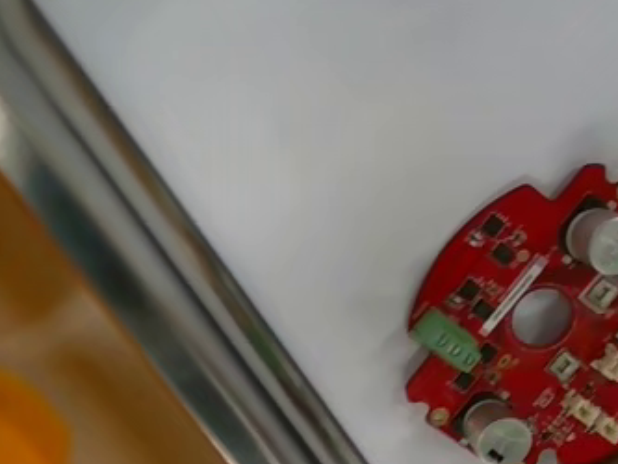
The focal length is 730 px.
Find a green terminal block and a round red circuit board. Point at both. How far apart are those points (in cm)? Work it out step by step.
Green terminal block: pixel (437, 333), depth ≈ 20.7 cm
Round red circuit board: pixel (613, 366), depth ≈ 21.4 cm
Difference in the image plane ≈ 5.5 cm
Depth difference = 21.4 - 20.7 = 0.7 cm
Total distance = sqrt(difference in the image plane^2 + depth difference^2) = sqrt(5.5^2 + 0.7^2) = 5.5 cm
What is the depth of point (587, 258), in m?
0.193
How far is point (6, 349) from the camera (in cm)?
20.0
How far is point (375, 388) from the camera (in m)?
0.221
